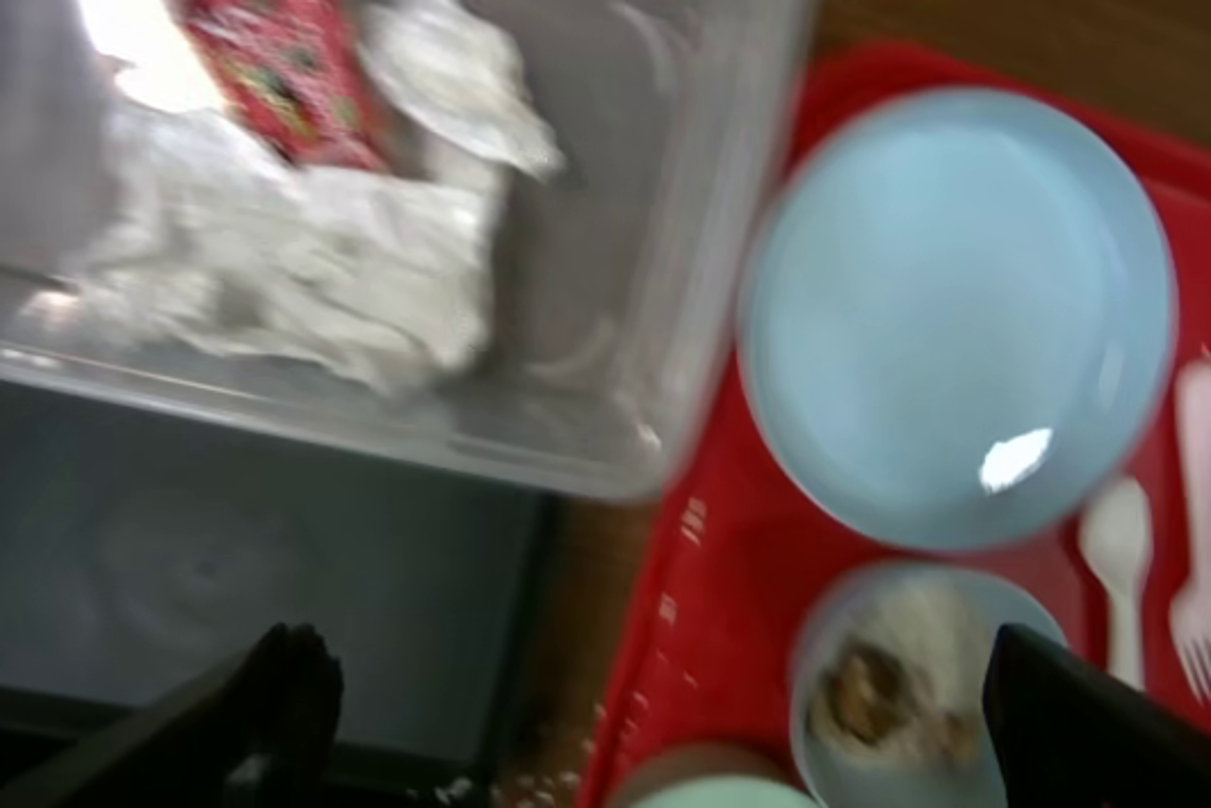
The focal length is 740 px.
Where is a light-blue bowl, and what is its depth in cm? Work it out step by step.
Location: (958, 316)
Endpoints: (795, 481), (1117, 158)
Apparent size = √((1117 − 795)² + (481 − 158)²) = 456 px
Actual size ≈ 18.5 cm
Depth = focal length × actual size ÷ apparent size = 740 × 18.5 ÷ 456 = 30.0 cm
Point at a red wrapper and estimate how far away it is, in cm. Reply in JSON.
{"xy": [274, 39], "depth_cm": 24.4}
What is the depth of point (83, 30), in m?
0.261
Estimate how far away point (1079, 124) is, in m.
0.304
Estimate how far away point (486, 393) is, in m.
0.297
